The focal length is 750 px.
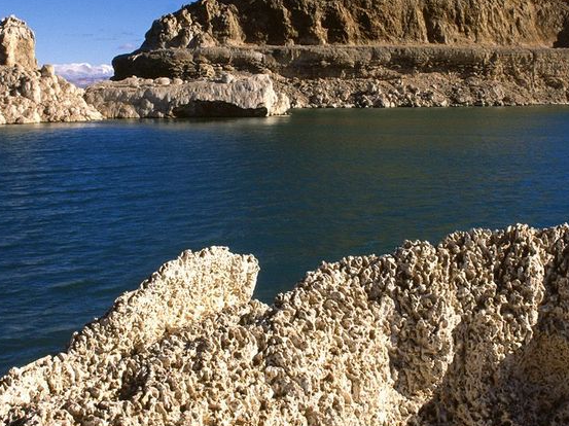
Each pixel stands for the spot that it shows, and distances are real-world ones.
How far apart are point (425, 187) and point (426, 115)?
135 ft

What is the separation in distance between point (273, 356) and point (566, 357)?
1.56 meters

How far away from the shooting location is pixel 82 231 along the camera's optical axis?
18107mm

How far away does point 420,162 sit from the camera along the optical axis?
30679 millimetres

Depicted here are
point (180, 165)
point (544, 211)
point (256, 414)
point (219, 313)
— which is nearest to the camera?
point (256, 414)

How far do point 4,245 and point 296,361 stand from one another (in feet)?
47.7

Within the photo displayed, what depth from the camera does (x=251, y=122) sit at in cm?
5510

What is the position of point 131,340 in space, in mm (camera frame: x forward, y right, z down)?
(4428, -885, 730)

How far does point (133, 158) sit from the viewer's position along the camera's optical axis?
33.1 meters

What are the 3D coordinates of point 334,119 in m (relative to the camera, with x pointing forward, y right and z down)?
(57.94, 3.91, -7.23)

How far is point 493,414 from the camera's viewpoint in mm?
3853

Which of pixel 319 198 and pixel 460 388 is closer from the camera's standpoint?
pixel 460 388

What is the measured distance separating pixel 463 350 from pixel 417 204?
16.8 metres

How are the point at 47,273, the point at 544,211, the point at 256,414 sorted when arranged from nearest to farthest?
the point at 256,414 < the point at 47,273 < the point at 544,211

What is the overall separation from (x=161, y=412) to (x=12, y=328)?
8.74m

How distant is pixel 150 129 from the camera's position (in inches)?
2004

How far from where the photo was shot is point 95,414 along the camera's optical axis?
9.87ft

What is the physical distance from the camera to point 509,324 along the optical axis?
3.84 meters

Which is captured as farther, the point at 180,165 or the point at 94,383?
the point at 180,165

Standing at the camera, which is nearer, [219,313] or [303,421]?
[303,421]

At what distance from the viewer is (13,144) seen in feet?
131

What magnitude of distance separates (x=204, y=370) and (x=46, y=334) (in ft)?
26.6

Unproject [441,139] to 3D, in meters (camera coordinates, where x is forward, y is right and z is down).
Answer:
(40.95, 8.63, -4.05)
